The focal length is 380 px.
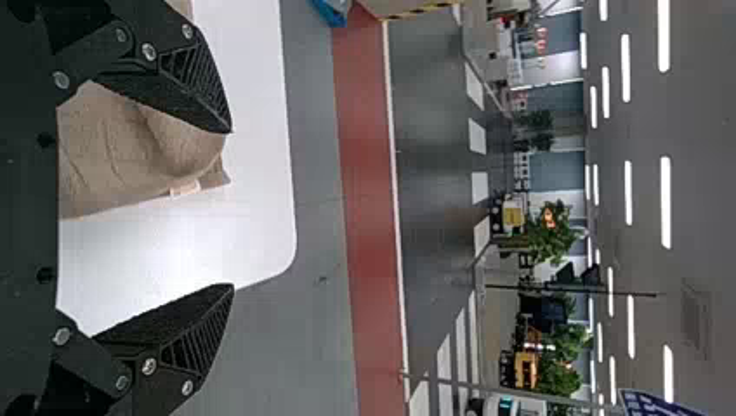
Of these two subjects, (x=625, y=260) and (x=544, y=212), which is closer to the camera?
(x=625, y=260)

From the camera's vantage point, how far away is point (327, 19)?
2.129m

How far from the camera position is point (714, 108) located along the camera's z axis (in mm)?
3722

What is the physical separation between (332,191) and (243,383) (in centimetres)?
107.5

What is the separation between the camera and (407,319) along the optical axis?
322.4 cm

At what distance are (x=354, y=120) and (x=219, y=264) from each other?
2180mm

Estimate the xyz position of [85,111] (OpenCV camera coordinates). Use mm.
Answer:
(-197, -65, 256)

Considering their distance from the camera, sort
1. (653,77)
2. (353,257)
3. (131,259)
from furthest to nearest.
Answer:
(653,77), (353,257), (131,259)

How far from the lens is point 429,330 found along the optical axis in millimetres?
3839

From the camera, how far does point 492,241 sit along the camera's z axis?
8.271 m

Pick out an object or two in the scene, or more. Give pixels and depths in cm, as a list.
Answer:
- towel [131, 156]: 28.5 cm

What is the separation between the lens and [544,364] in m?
9.560

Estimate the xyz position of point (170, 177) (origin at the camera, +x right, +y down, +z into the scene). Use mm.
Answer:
(-172, -25, 319)

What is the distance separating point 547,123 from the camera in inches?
476.70

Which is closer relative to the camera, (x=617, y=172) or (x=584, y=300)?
(x=617, y=172)

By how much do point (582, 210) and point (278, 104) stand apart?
13.651 m

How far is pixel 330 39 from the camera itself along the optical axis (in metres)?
2.189

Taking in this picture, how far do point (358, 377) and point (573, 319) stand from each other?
12.127 metres
